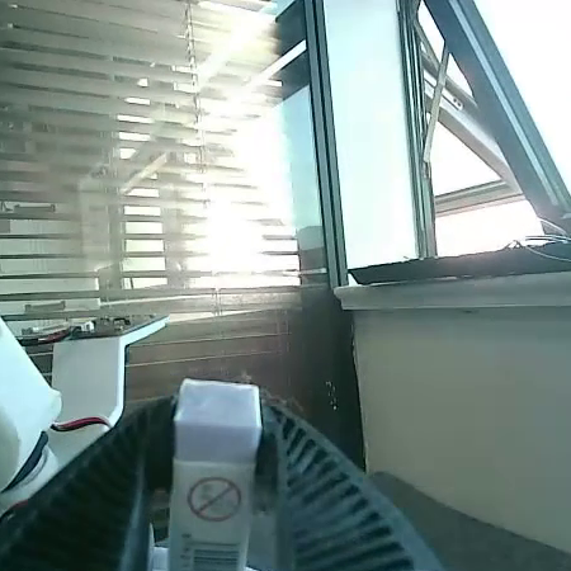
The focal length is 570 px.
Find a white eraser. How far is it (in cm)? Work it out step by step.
Location: (216, 476)
Edges: (170, 493), (252, 498)
Span in pixels = √((252 − 170)² + (498 − 493)²) = 82 px
Actual span ≈ 1.6 cm
Depth = focal length × actual span ÷ span in pixels = 570 × 1.6 ÷ 82 = 11.1 cm
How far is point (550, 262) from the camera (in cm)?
47.9
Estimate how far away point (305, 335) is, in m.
0.81
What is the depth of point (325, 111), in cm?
80.7
